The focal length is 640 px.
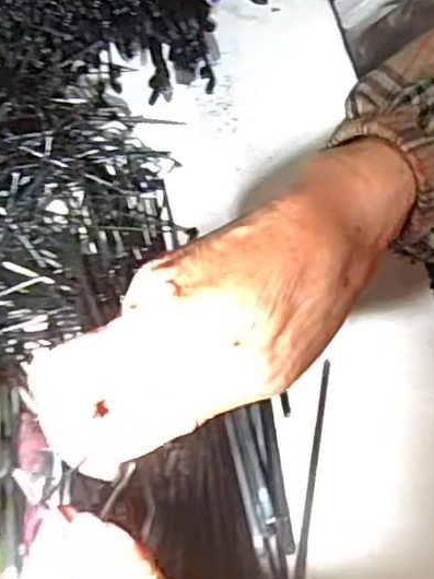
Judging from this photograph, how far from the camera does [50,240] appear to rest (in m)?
0.381

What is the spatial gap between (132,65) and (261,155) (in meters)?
0.124

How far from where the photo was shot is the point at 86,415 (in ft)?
0.756

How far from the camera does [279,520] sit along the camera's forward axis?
0.304 meters

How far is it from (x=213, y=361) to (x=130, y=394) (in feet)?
0.100

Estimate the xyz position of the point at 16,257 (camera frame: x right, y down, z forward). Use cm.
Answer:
(-11.5, -2.2, 38.3)

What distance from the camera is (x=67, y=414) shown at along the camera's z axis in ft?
0.758

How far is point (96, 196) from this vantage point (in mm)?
381

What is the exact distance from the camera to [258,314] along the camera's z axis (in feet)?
0.707

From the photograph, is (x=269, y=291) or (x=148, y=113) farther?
(x=148, y=113)

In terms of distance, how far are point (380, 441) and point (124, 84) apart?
275mm

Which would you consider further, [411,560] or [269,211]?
[411,560]

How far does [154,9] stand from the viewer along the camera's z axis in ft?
1.297

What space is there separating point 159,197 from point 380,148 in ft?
0.578

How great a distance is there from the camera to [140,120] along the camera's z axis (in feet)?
1.343

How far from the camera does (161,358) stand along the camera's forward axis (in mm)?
226

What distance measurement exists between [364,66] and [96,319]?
79.4 centimetres

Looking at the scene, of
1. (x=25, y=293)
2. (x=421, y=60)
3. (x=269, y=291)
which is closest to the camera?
(x=269, y=291)

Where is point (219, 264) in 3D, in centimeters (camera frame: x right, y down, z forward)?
(0.1, -1.0, 22.3)

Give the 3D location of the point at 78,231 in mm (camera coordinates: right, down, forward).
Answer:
(-80, -36, 379)

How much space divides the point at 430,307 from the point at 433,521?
0.094 meters

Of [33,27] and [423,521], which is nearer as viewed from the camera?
[423,521]

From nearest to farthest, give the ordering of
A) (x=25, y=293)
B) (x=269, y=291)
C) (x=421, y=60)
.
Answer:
(x=269, y=291)
(x=421, y=60)
(x=25, y=293)
